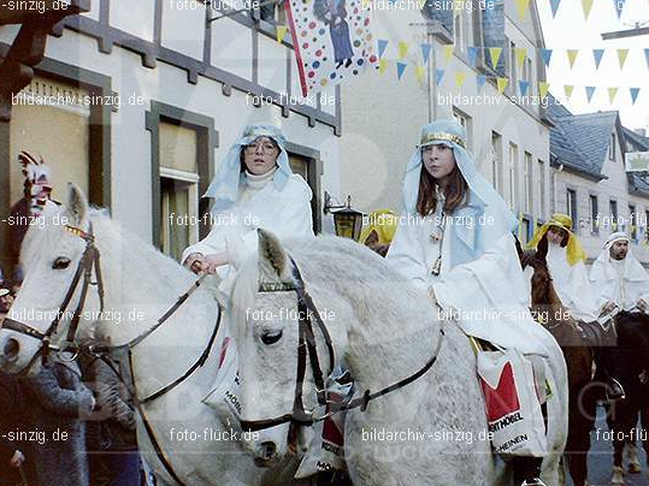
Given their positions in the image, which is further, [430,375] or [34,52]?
[34,52]

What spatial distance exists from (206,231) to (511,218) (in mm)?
5892

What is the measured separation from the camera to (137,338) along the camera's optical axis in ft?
13.0

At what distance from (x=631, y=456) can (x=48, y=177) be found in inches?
267

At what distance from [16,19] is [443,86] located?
13.0m

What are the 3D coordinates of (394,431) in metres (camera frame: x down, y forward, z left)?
(0.76, 3.15, -0.28)

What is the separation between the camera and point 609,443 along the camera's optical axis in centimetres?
1085

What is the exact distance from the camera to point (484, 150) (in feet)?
63.9

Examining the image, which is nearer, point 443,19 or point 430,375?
point 430,375

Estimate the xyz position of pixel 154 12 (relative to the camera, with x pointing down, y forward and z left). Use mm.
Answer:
(-2480, 8472, 1824)

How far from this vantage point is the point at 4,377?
496 centimetres

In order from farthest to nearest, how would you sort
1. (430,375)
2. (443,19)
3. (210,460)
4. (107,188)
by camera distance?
(443,19) → (107,188) → (210,460) → (430,375)

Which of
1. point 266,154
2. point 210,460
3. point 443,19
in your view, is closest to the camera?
point 210,460

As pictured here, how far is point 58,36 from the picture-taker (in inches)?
276

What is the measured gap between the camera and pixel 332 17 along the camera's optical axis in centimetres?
993

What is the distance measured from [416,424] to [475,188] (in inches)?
52.5

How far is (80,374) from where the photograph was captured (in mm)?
5452

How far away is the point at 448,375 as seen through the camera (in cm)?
332

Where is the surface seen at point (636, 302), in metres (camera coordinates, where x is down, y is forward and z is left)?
(0.64, 8.37, -3.36)

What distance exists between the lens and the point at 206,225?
9.33 m

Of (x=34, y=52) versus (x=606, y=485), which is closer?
(x=34, y=52)

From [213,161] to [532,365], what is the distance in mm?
6444

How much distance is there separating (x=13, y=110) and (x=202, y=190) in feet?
9.96
